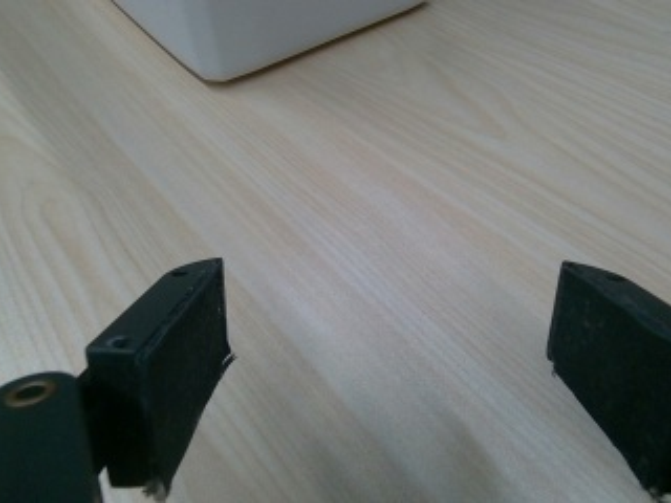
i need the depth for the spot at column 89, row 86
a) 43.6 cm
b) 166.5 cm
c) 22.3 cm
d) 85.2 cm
c)
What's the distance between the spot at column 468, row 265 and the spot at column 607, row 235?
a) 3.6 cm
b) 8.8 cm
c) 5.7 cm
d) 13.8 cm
c)
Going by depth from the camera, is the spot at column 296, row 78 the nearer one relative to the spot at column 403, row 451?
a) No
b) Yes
a)
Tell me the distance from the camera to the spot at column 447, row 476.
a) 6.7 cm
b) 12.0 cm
b)
